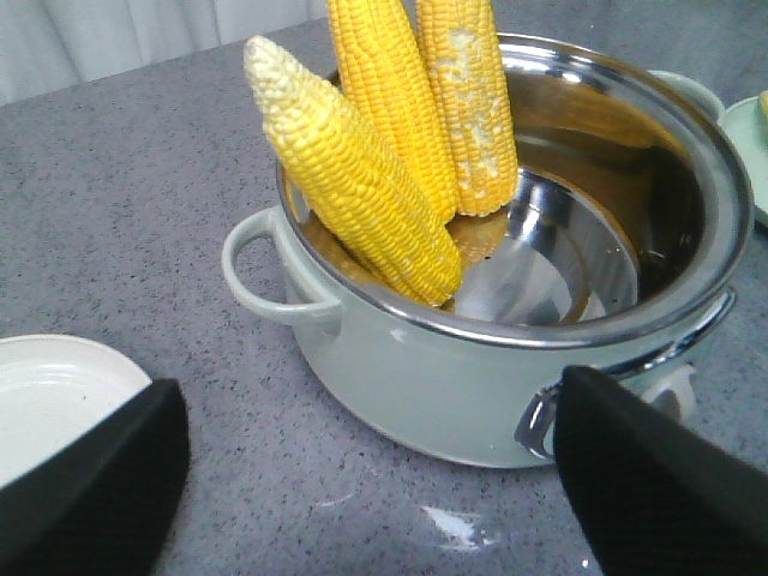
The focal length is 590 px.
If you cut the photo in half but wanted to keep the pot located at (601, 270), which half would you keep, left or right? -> right
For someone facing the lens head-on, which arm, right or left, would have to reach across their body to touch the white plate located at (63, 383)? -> left
